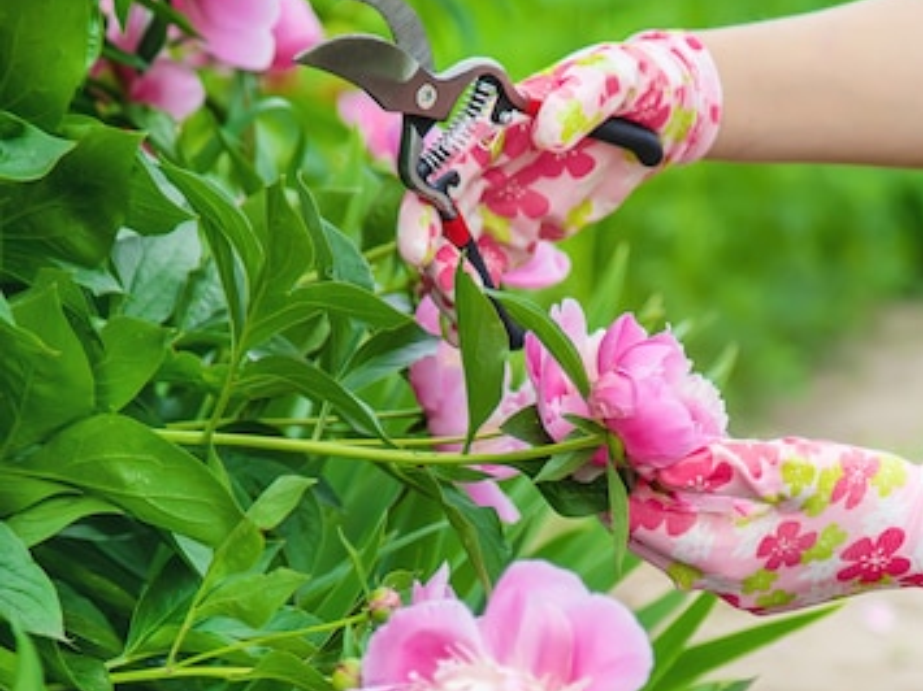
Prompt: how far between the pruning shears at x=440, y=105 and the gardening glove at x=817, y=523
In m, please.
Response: About 0.3 metres, straight-line.

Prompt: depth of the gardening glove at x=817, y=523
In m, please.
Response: Approximately 1.8 metres.

